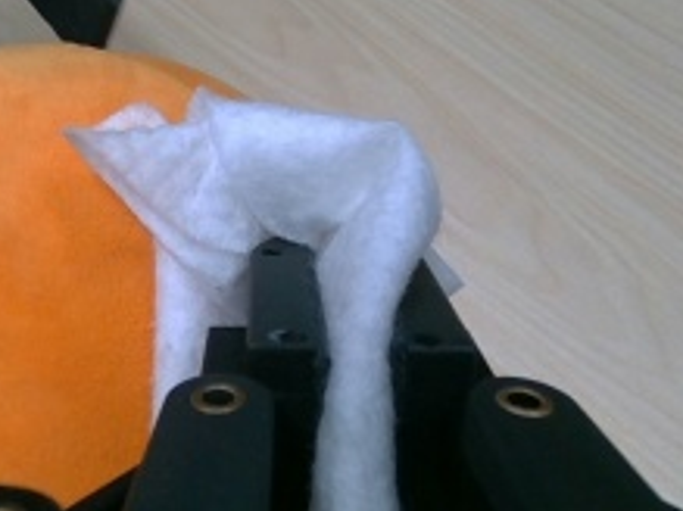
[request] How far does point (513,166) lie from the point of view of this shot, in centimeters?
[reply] 24.8 centimeters
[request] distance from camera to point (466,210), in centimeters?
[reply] 23.5 centimeters
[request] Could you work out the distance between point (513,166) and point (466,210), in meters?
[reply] 0.028 meters
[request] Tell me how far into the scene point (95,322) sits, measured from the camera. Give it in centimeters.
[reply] 9.0 centimeters
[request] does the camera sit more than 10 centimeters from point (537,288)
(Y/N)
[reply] Y
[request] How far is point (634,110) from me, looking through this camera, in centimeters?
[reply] 26.7 centimeters
